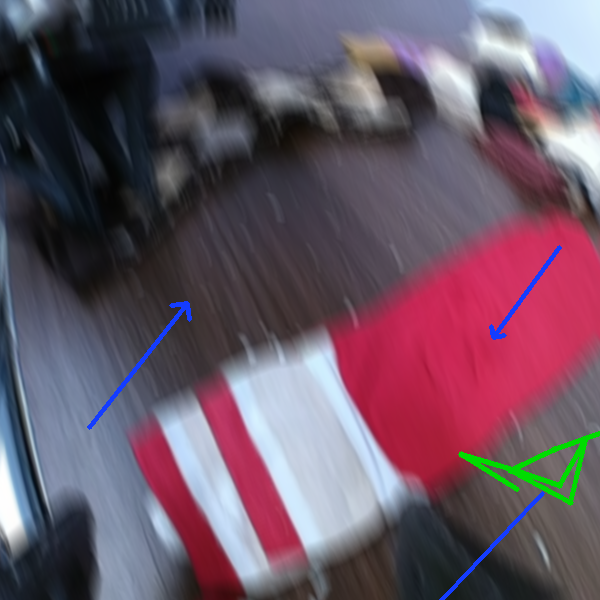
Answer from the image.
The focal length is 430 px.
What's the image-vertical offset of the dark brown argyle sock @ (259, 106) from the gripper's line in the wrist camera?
99 mm up
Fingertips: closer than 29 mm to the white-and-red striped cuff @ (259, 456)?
no
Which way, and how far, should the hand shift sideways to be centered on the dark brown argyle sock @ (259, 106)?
12 mm right
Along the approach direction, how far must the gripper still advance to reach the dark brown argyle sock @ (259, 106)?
about 233 mm
